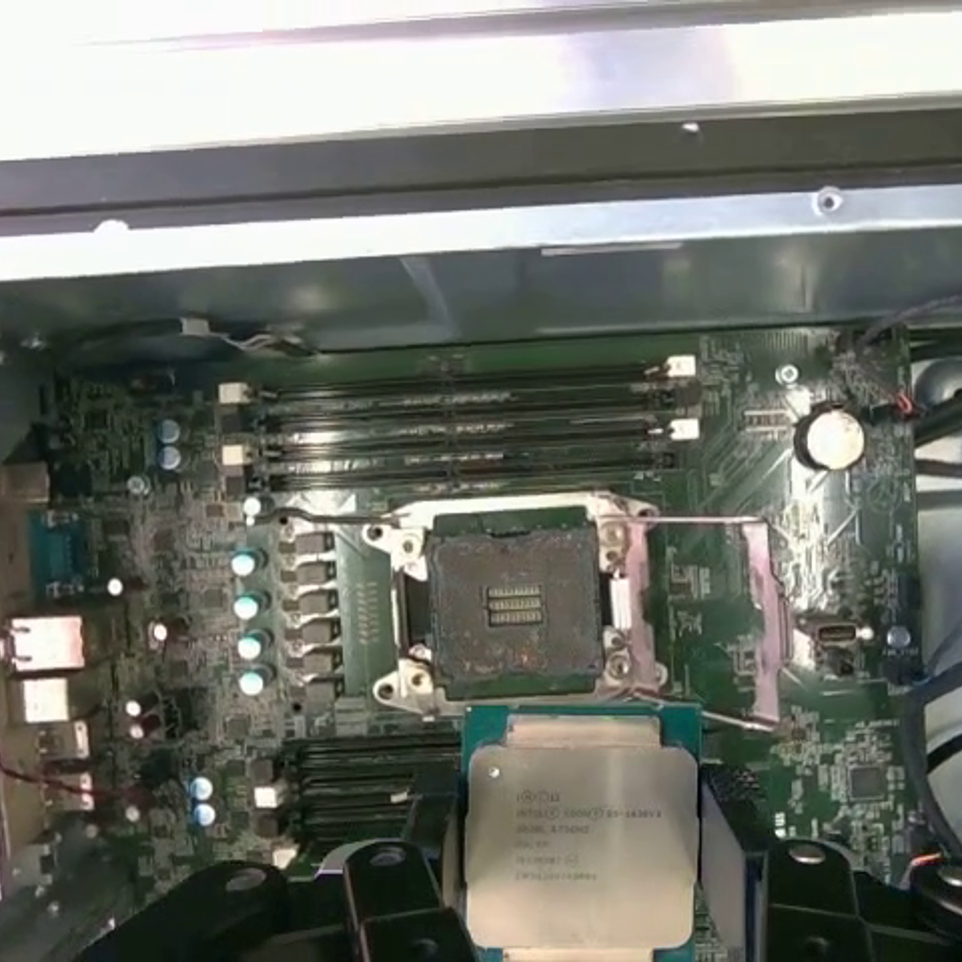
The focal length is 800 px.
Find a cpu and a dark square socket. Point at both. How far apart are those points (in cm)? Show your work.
Cpu: pixel (584, 822), depth: about 14.3 cm
Dark square socket: pixel (512, 596), depth: about 27.8 cm
Gap across the image: about 2.9 cm
Depth gap = 27.8 - 14.3 = 13.5 cm
Total distance = sqrt(gap across the image^2 + depth gap^2) = sqrt(2.9^2 + 13.5^2) = 13.8 cm
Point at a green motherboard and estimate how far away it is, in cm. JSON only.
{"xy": [157, 584], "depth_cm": 28.0}
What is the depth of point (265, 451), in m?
0.272
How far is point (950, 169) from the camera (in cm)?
12.9
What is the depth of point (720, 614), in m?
0.282
